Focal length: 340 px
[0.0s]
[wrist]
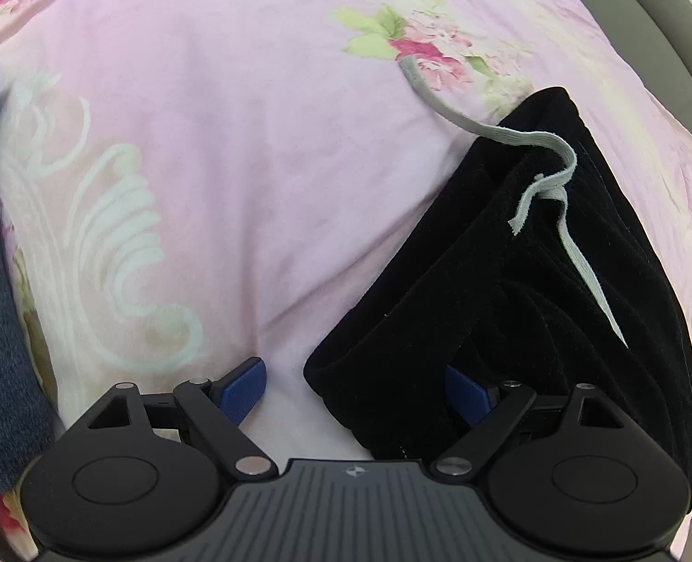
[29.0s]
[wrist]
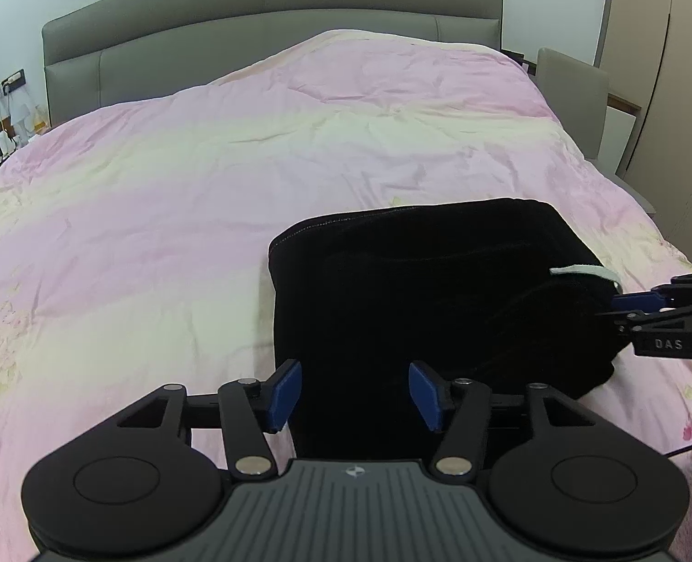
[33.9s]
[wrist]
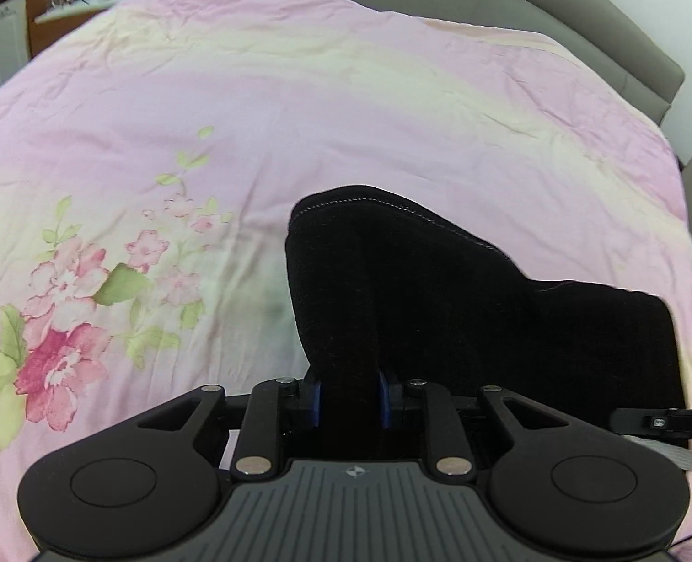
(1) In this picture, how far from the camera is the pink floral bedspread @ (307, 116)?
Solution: The scene depth at the pink floral bedspread @ (307, 116) is 366 millimetres.
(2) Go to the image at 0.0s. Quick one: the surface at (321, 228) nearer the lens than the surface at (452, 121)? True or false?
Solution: True
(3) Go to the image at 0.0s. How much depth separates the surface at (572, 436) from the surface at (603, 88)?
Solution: The distance from the camera to the surface at (603, 88) exceeds that to the surface at (572, 436) by 391 millimetres.
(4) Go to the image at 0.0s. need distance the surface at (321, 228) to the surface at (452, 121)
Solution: A string stretched from the surface at (321, 228) to the surface at (452, 121) would measure 137 millimetres.
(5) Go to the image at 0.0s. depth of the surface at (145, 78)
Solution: From where the picture was taken, the surface at (145, 78) is about 145 millimetres away.
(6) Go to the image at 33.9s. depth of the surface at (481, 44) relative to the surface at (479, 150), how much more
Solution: Along the viewing axis, the surface at (481, 44) lies beyond the surface at (479, 150) by 292 millimetres.
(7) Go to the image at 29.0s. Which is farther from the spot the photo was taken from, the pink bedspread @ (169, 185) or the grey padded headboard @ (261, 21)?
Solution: Ranking the pink bedspread @ (169, 185) and the grey padded headboard @ (261, 21) by depth, the farther comes out as the grey padded headboard.
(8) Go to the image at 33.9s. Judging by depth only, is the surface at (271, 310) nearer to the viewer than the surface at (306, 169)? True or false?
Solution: True
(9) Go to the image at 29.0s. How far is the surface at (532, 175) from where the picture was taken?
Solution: As far as I can tell, the surface at (532, 175) is 533 millimetres from the camera.
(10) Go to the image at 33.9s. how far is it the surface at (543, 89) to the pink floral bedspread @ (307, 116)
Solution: Between the surface at (543, 89) and the pink floral bedspread @ (307, 116), the distance is 716 millimetres.
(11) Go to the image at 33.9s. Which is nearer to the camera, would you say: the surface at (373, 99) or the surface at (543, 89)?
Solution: Between the surface at (543, 89) and the surface at (373, 99), the nearer to the camera turns out to be the surface at (373, 99).
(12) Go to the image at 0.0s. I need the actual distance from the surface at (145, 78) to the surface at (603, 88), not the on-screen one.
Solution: Going straight from the surface at (145, 78) to the surface at (603, 88) covers 753 millimetres.
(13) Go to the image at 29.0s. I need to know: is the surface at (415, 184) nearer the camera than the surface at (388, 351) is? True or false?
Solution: False
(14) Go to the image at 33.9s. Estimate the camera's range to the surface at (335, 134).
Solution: As far as I can tell, the surface at (335, 134) is 361 millimetres from the camera.
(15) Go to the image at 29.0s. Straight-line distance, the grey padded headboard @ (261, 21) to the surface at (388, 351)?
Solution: The Euclidean distance from the grey padded headboard @ (261, 21) to the surface at (388, 351) measures 1240 millimetres.
